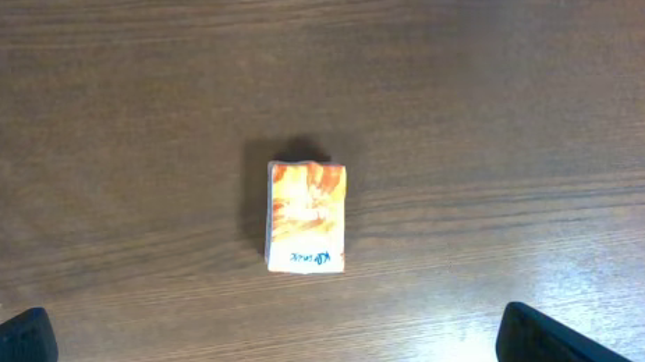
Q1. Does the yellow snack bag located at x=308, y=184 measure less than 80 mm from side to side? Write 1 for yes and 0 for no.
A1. 1

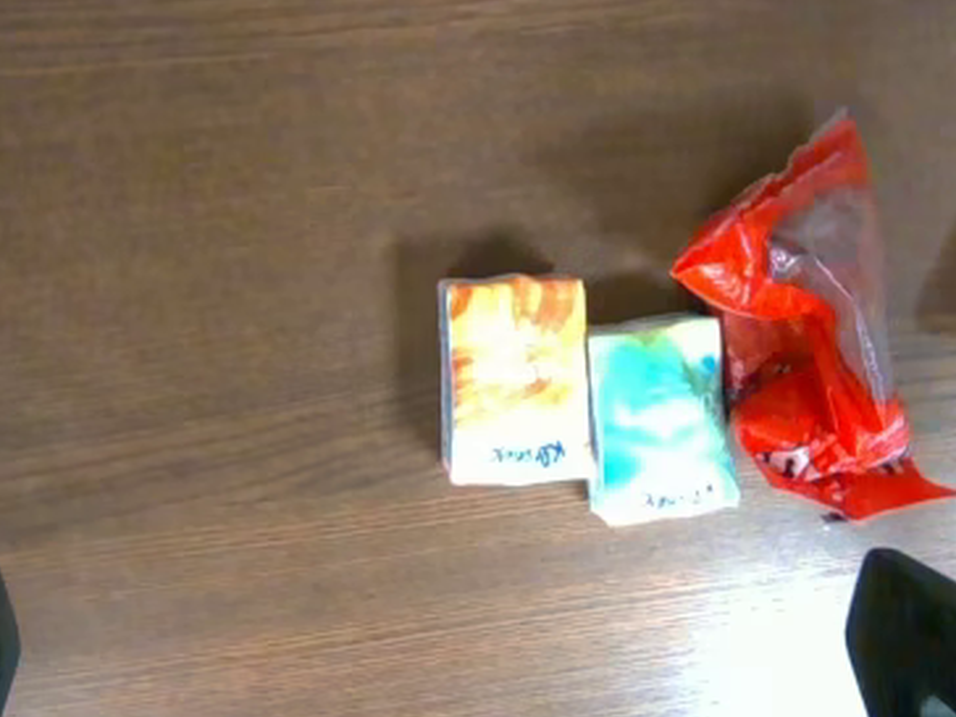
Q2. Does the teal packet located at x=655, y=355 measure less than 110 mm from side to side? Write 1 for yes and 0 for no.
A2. 1

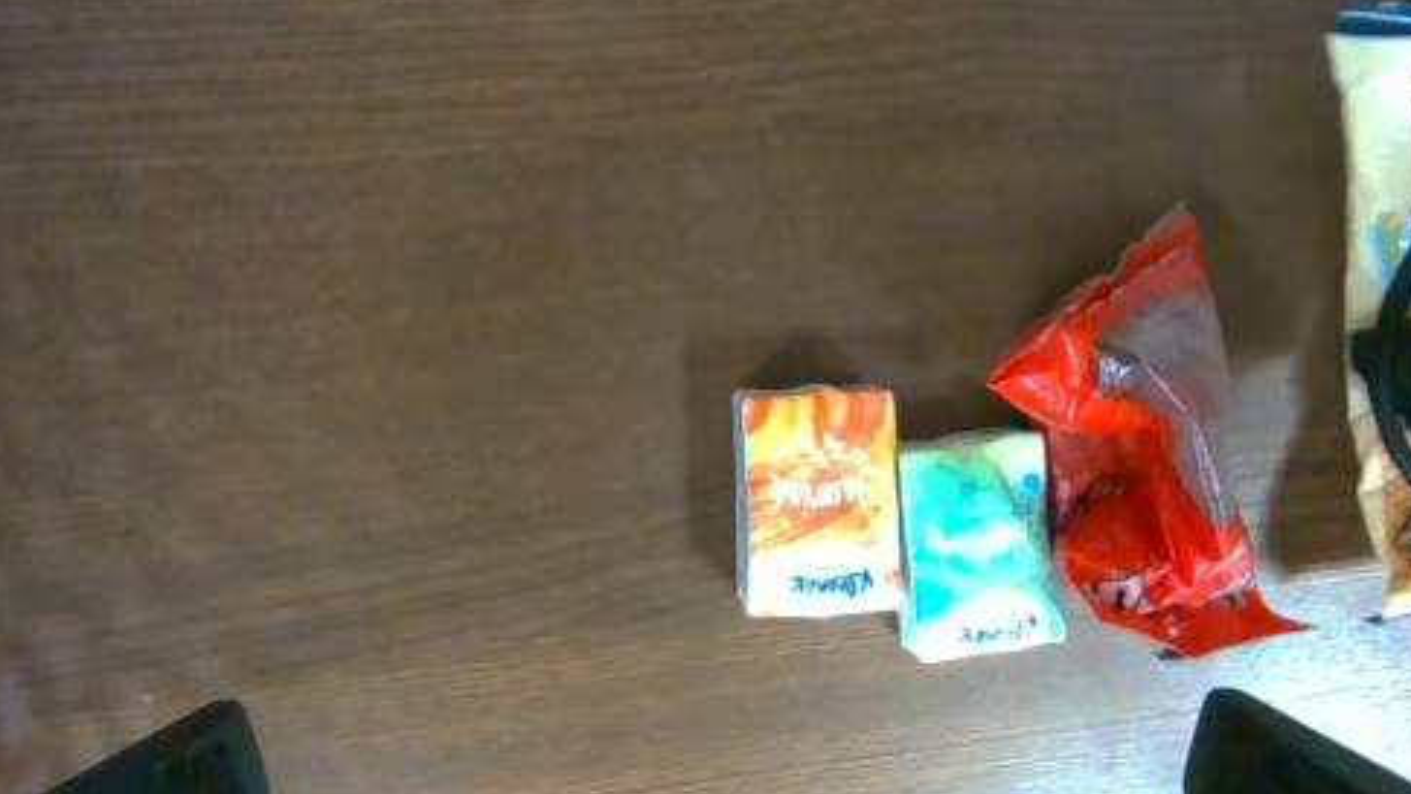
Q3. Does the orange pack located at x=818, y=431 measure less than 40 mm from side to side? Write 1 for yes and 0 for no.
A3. 0

